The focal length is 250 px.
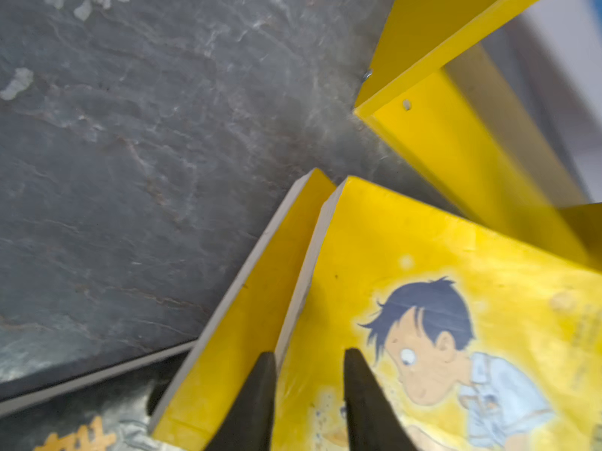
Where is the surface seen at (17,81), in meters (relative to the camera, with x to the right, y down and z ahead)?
(-0.131, -0.062, 0.119)

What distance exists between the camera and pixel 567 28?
36.5cm

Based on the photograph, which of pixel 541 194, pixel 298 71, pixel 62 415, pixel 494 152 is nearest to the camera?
pixel 62 415

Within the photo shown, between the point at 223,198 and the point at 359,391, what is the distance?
123 millimetres

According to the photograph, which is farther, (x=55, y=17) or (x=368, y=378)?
(x=55, y=17)

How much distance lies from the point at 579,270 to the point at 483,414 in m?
0.09

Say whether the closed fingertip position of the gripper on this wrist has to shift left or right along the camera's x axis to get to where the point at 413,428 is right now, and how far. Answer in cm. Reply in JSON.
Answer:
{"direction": "right", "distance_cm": 5.0}

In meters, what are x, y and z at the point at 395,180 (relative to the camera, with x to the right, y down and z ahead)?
(0.087, -0.039, 0.232)

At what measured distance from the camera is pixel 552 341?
125 millimetres

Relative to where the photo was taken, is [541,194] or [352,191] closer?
[352,191]

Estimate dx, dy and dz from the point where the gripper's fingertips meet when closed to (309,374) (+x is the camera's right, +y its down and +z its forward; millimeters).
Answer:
(3, 8, 12)

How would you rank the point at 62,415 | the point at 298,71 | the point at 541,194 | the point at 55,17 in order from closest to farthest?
the point at 62,415 < the point at 55,17 < the point at 298,71 < the point at 541,194

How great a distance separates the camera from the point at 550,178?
0.38m

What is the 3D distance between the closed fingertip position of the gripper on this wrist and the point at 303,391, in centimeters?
1.8

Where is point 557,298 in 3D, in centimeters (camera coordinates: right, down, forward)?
(13.0, 3.5, 12.7)

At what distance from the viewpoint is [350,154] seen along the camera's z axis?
8.23 inches

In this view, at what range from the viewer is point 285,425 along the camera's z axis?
0.340 ft

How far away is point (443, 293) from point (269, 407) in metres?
0.09

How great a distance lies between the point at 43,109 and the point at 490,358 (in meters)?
0.24

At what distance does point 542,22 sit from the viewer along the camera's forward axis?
36.9cm

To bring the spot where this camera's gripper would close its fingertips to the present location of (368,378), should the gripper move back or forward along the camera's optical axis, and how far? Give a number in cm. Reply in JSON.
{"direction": "back", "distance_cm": 1.7}

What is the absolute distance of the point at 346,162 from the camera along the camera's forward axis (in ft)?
0.68

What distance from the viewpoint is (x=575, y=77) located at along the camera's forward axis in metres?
0.40

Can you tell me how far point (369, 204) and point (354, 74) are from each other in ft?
0.49

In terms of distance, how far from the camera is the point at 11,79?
11.8 cm

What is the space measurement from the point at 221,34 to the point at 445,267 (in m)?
0.19
